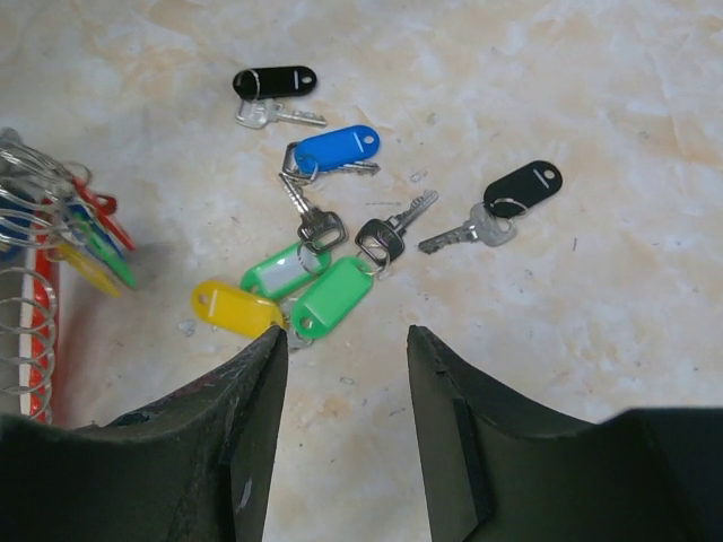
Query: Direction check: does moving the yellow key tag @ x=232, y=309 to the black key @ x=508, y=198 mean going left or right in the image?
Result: right
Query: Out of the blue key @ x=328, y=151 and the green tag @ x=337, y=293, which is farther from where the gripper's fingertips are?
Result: the blue key
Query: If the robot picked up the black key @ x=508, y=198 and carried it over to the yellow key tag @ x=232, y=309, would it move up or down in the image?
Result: down
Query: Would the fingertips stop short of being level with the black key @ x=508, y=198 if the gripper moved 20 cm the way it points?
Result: no
